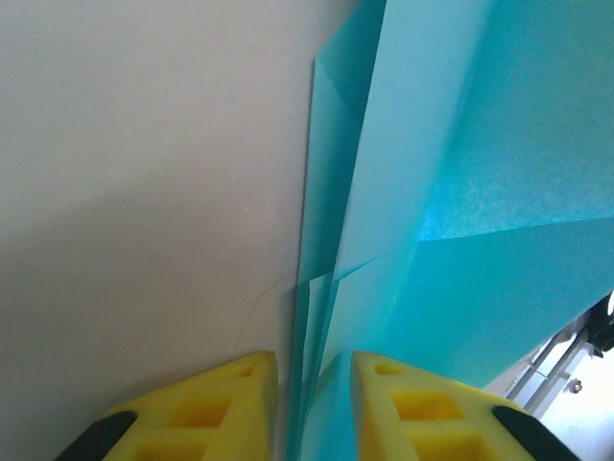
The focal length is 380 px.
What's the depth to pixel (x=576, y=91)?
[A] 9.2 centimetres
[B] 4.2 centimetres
A
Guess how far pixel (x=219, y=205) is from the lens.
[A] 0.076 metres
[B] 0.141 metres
A
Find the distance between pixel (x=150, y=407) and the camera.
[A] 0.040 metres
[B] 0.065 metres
B
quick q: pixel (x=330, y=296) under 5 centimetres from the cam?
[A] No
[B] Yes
A
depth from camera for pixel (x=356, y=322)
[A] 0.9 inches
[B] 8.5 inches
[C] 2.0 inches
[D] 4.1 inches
D
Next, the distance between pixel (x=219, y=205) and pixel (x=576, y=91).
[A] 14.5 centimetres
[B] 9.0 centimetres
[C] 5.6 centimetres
B
